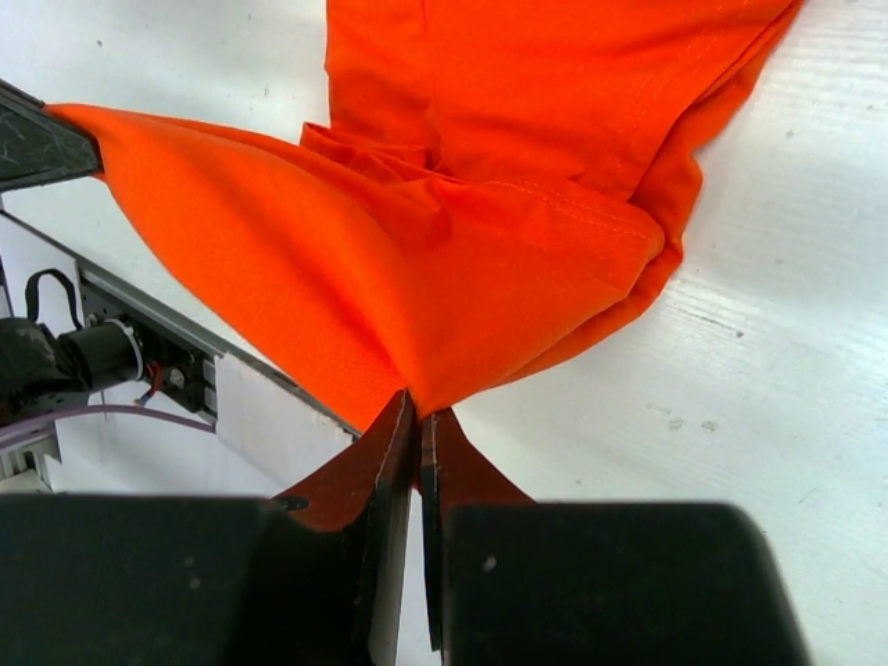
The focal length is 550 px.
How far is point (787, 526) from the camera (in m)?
0.253
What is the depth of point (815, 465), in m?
0.239
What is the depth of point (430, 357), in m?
0.137
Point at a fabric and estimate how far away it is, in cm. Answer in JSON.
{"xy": [343, 257], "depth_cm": 15.1}
